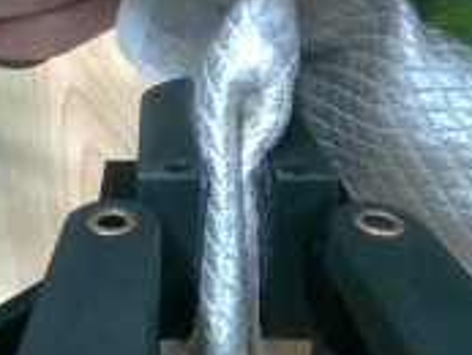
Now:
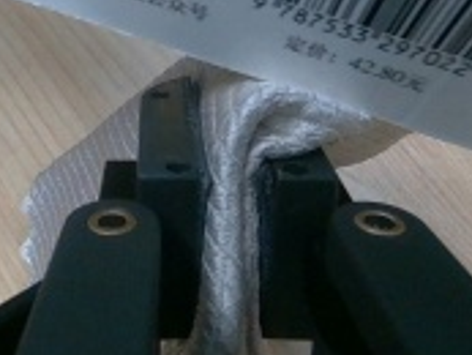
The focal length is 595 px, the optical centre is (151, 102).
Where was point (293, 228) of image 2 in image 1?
on the gripper
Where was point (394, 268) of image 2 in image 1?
on the gripper
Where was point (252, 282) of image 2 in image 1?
moved
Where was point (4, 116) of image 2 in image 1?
hidden
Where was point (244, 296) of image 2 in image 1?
moved
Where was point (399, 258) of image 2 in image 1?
on the gripper
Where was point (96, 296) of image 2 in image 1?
on the gripper
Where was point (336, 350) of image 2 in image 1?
on the gripper
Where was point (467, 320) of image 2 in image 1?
on the gripper
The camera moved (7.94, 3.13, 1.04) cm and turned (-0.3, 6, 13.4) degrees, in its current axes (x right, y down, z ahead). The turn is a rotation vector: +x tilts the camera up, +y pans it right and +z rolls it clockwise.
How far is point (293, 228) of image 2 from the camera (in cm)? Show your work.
In image 1: it moves with the camera, so can't triangulate
Depth ≈ 7.9 cm
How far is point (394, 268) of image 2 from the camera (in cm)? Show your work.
In image 1: it moves with the camera, so can't triangulate
Depth ≈ 6.4 cm
